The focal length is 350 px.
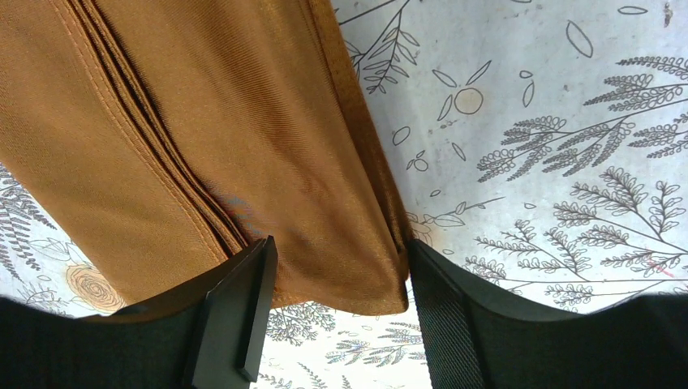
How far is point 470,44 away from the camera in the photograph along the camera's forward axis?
0.357 ft

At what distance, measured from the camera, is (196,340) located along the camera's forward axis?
0.072 meters

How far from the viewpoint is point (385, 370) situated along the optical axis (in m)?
0.202

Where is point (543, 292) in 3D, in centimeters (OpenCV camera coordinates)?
(8.8, 4.2, 15.4)

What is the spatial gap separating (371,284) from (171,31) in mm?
119

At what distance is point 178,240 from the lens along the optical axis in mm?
162

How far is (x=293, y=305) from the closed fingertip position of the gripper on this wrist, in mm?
60

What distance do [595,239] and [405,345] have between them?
0.105m

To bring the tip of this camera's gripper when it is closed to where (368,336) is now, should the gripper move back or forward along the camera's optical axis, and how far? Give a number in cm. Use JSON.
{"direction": "forward", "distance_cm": 4.0}

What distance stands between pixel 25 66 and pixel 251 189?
0.095 meters

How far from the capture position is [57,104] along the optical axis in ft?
0.445

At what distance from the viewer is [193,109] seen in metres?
0.130

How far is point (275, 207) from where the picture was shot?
0.146 meters

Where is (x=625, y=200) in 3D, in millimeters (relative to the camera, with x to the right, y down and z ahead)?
(102, 1, 126)

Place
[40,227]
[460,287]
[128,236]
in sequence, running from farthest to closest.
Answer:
[40,227] > [128,236] > [460,287]

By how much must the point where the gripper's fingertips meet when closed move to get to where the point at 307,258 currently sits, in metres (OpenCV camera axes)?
(-0.014, 0.008, 0.004)

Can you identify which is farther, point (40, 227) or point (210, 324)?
point (40, 227)

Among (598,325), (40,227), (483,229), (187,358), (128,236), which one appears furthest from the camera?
(40,227)

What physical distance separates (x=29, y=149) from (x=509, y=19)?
19.0 centimetres

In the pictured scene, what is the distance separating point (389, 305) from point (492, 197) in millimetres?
61

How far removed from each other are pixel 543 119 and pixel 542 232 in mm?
47

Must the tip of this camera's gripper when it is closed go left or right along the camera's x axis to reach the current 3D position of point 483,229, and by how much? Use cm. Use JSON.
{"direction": "right", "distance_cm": 5.9}

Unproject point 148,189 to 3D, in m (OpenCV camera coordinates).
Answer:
(-0.085, -0.004, 0.149)

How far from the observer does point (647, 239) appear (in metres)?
0.132

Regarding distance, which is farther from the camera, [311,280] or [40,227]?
[40,227]

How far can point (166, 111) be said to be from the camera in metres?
0.133

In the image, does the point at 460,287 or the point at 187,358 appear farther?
the point at 460,287
